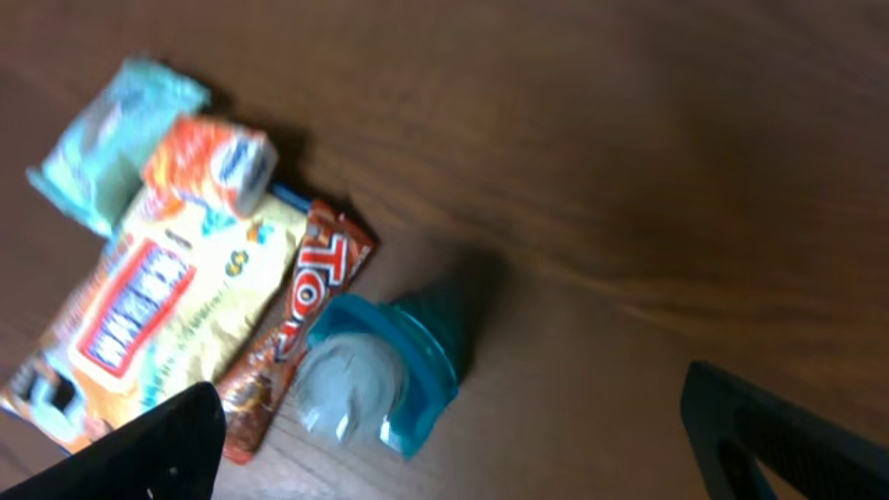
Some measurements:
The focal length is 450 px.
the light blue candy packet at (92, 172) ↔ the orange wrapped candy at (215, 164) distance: 99 mm.
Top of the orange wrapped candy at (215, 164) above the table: 54 mm.
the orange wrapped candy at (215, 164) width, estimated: 71 mm.
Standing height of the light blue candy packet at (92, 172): 37 mm.
